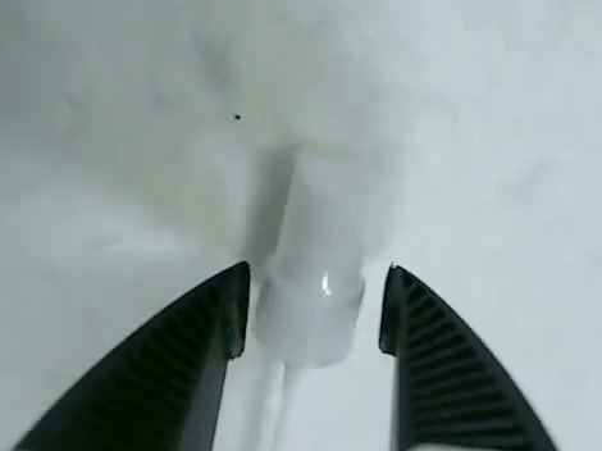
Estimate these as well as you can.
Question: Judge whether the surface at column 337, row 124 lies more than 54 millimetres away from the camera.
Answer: Yes.

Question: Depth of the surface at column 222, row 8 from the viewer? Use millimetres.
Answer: 114

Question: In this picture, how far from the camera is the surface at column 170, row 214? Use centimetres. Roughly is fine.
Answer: 14

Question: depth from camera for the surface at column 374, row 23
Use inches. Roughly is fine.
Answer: 5

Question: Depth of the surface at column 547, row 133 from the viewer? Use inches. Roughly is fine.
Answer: 5

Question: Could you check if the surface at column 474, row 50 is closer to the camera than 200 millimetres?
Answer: Yes.

